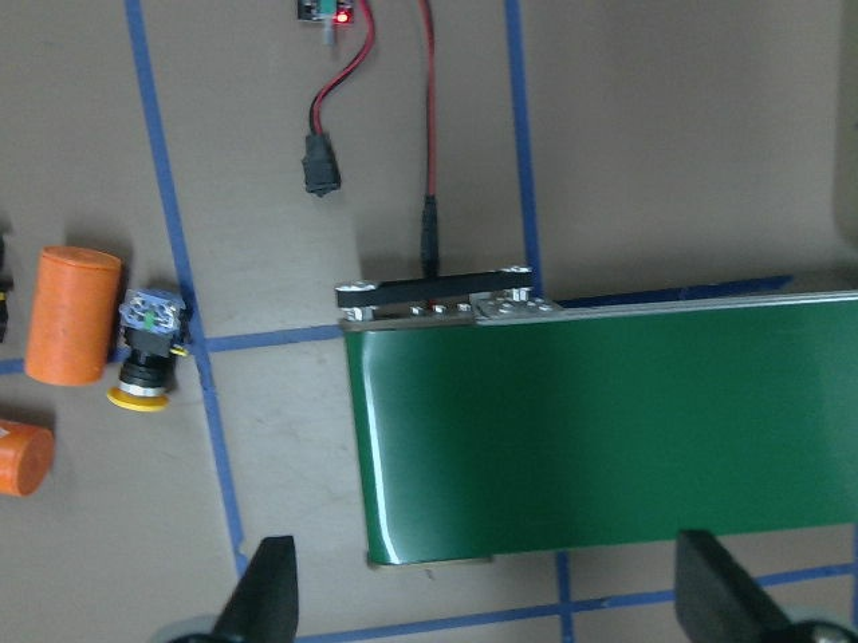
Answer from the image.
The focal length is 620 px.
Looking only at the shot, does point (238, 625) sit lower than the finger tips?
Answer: Yes.
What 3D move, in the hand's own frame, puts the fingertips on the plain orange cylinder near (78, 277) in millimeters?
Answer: 233 millimetres left / 60 millimetres up / 229 millimetres forward.
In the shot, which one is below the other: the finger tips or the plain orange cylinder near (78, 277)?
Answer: The finger tips.
